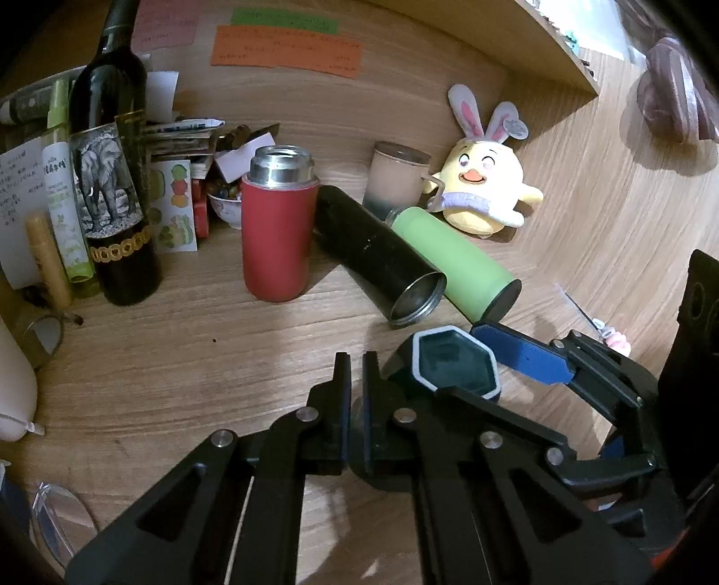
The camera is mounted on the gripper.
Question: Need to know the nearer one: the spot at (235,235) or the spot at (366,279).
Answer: the spot at (366,279)

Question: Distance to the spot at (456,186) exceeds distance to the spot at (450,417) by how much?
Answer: 330 millimeters

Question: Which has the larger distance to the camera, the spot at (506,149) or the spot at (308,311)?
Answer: the spot at (506,149)

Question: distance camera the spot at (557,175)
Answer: 362 millimeters

